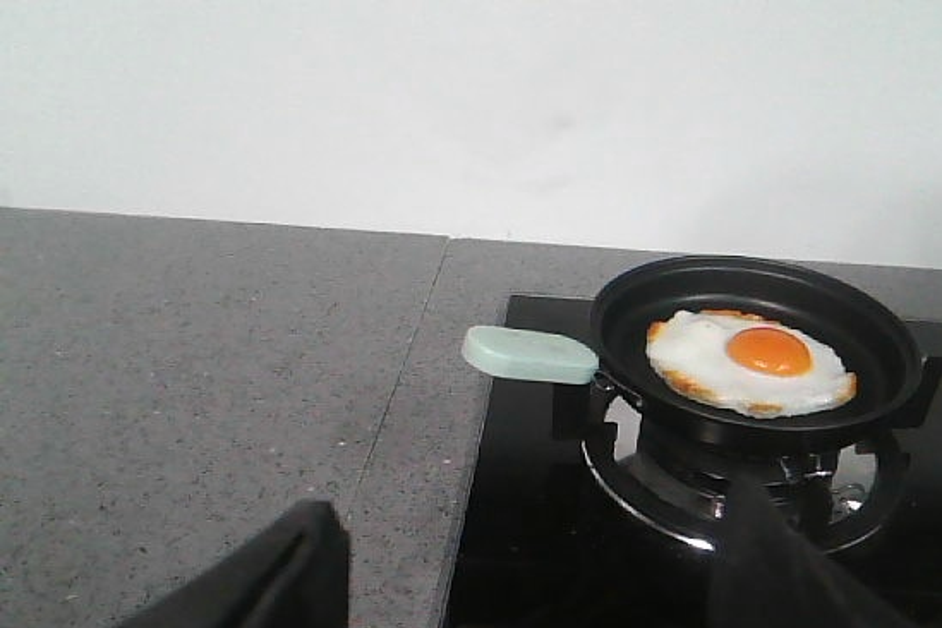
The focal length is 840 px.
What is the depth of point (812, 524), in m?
0.410
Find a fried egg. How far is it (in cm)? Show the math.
Position in the image: (726, 359)
Edges: (646, 336), (853, 393)
Size in pixels = √((853 - 646)² + (393 - 336)²) = 215 px
True size ≈ 10.8 cm
Distance from the camera = focal length × true size / size in pixels = 840 × 10.8 / 215 = 42.2 cm
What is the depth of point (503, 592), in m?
0.393
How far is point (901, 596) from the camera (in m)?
0.399
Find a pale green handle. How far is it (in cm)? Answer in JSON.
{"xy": [505, 352], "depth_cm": 34.7}
